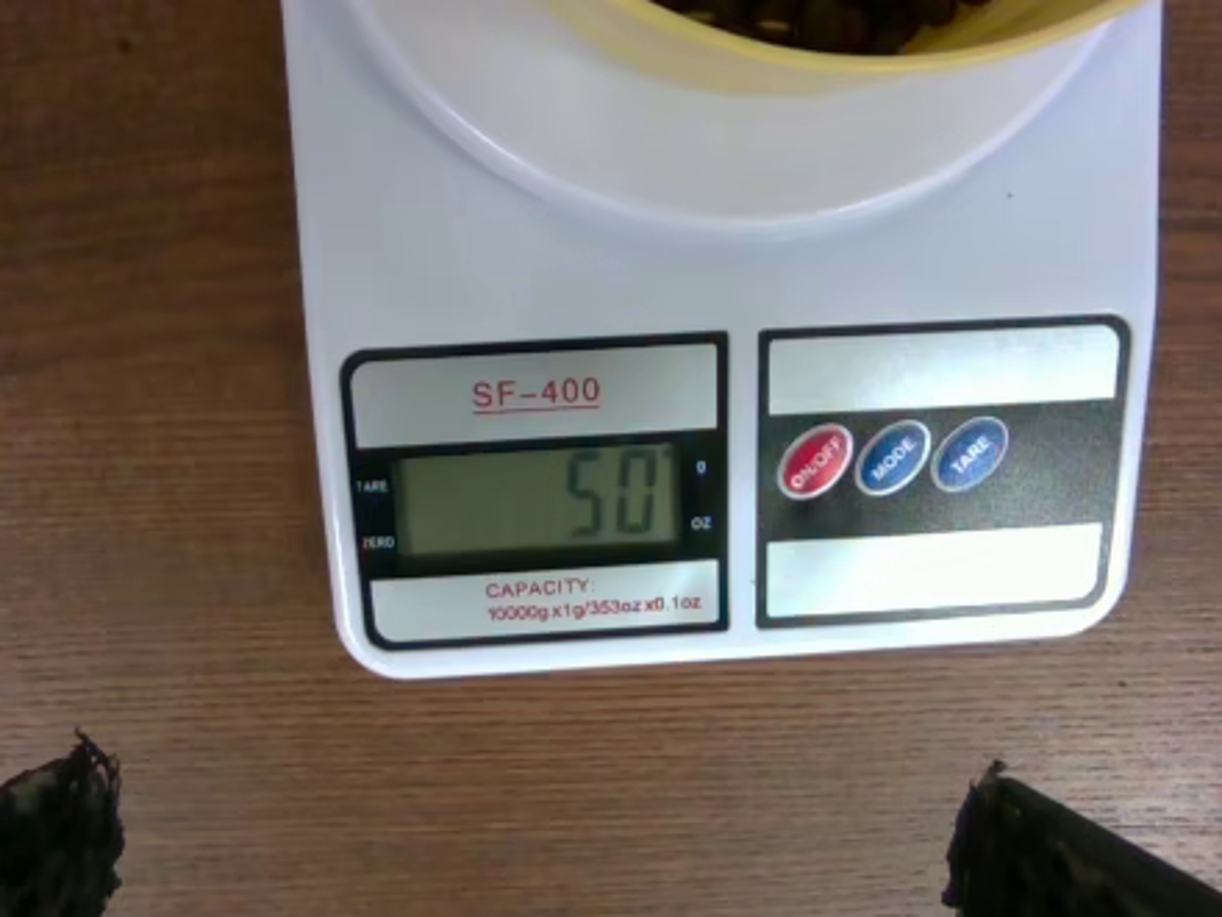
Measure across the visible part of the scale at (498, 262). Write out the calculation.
Physical size: about 15.2 cm
Opposite edges: (306, 337), (1151, 337)
Apparent size = 1151 - 306 = 845 px
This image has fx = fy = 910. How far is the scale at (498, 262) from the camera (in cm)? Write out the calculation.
Distance from the camera = focal length * physical size / apparent size = 910 * 15.2 / 845 = 16.4 cm
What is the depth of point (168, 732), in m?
0.186
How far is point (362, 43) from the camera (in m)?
0.150
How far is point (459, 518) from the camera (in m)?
0.165
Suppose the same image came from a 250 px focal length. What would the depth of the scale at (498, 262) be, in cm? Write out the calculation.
Distance from the camera = focal length * physical size / apparent size = 250 * 15.2 / 845 = 4.5 cm
